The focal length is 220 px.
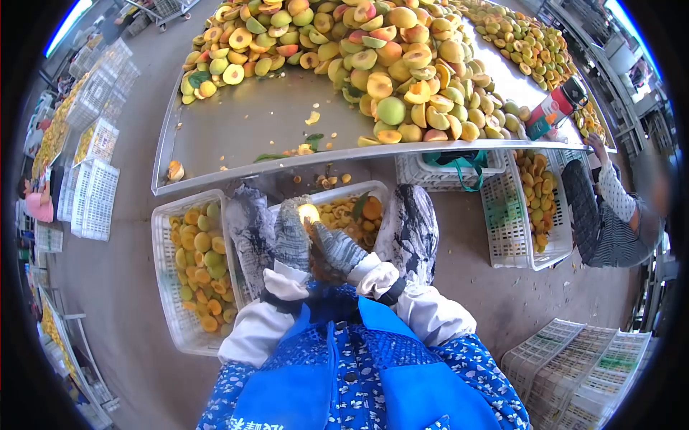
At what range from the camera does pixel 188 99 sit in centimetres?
53.0

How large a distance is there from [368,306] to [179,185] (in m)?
0.505

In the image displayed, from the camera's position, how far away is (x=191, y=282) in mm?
646

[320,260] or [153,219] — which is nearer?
[320,260]

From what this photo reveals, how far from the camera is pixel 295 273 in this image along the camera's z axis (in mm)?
343

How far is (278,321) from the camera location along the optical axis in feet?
1.008

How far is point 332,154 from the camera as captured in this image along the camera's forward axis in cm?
43.9

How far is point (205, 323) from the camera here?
64.1 centimetres

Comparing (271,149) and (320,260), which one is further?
(271,149)

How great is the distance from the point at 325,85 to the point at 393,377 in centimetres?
63.6

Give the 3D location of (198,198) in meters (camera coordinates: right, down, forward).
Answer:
(-0.511, -0.029, 0.631)

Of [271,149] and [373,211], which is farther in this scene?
[373,211]

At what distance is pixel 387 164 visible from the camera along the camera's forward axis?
932 millimetres

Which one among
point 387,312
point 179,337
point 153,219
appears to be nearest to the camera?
point 387,312

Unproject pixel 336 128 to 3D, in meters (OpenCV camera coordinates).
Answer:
(-0.027, -0.188, 0.509)

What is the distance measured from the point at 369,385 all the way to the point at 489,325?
95.8cm

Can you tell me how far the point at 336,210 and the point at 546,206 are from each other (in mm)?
914

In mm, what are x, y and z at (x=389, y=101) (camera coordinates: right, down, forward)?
(91, -229, 439)

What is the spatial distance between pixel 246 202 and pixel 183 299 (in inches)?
24.08

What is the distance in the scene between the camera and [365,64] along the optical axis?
0.428 meters

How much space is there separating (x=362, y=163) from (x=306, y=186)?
253mm

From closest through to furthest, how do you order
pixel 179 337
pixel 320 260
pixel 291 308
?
pixel 291 308 < pixel 320 260 < pixel 179 337

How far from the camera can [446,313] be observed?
310 millimetres
